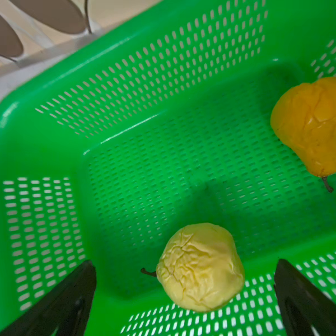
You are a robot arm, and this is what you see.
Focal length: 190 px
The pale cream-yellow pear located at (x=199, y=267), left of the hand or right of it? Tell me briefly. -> Right!
